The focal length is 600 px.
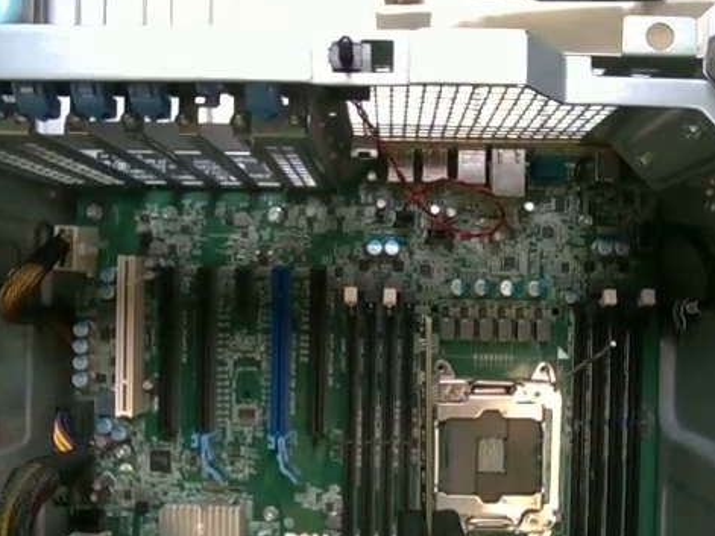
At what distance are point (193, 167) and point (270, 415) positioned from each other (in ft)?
0.45

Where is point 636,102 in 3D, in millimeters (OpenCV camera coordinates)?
(91, -54, 193)

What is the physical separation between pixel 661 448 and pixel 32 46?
0.34 m

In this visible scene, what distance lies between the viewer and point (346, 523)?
321 millimetres

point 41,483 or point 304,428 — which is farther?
point 304,428

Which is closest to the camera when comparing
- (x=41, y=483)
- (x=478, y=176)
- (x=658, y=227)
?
(x=41, y=483)

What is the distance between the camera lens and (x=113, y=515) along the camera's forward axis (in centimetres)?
32.9

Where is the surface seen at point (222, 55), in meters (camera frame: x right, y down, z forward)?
(-0.040, -0.063, 0.185)

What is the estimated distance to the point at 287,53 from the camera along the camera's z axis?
184 mm

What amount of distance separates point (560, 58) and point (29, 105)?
0.605ft

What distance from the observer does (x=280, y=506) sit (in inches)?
12.82

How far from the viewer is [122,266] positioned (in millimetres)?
323

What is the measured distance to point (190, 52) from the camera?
185 millimetres

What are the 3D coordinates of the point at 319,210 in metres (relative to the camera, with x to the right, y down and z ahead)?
(-0.021, -0.032, 0.335)

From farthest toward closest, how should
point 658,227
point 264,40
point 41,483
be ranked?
point 658,227, point 41,483, point 264,40

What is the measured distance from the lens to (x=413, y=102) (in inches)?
8.78

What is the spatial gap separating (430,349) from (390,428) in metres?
0.05

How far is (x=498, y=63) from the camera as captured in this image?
181 millimetres

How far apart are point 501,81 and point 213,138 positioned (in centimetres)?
11.8

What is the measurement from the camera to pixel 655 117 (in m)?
0.23

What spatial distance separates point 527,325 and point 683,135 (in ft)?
0.44

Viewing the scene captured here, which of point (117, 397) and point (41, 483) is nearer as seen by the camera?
point (41, 483)

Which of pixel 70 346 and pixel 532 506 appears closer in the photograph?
pixel 532 506
